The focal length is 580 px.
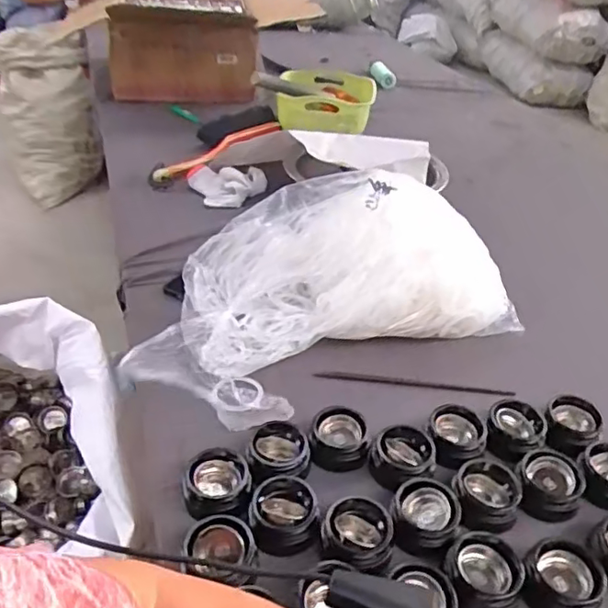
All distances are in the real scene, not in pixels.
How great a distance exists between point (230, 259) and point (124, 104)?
1153mm

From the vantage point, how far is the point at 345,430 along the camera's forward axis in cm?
61.8

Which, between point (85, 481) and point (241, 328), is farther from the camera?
point (85, 481)

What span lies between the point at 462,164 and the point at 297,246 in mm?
695

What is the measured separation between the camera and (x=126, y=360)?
60.7 centimetres

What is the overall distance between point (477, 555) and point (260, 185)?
0.828 m

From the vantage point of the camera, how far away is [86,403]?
0.778 meters

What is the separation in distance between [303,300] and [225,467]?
0.972 feet

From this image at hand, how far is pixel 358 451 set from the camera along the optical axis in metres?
0.595

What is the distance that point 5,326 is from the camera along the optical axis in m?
0.820

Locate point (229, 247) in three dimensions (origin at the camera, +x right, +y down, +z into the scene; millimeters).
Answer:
(-101, -76, 779)

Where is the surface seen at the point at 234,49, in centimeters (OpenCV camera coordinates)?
(-19.0, -69.8, 158.3)

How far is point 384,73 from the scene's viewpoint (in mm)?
1833

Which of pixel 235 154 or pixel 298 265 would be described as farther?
pixel 235 154

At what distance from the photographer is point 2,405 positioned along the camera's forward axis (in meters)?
1.028

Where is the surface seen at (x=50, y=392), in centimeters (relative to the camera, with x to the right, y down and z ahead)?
(-45.8, 16.0, 104.6)

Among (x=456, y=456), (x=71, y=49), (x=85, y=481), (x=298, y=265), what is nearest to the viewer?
(x=456, y=456)

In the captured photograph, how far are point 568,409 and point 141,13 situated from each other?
1352 mm

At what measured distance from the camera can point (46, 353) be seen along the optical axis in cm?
83.0

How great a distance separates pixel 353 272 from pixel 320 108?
82.6 cm

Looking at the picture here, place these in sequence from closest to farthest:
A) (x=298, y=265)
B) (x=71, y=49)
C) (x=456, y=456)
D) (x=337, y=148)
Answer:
(x=456, y=456) → (x=298, y=265) → (x=337, y=148) → (x=71, y=49)

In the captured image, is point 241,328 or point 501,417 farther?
point 241,328

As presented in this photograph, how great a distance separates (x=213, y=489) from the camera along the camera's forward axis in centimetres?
57.2
